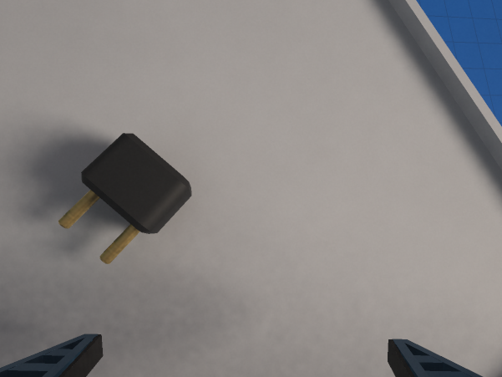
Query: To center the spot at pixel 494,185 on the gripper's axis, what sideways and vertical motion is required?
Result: Right by 117 mm and up by 43 mm.
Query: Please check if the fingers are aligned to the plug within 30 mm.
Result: Nope.
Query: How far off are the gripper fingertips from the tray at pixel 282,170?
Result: 71 mm.
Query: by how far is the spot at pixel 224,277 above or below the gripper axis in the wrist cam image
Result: Up by 11 mm.
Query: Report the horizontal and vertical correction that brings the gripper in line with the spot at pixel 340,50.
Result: Right by 42 mm and up by 109 mm.
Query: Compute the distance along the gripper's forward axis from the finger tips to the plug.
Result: 11 mm.
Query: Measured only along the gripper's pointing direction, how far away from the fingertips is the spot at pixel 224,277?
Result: 28 mm.
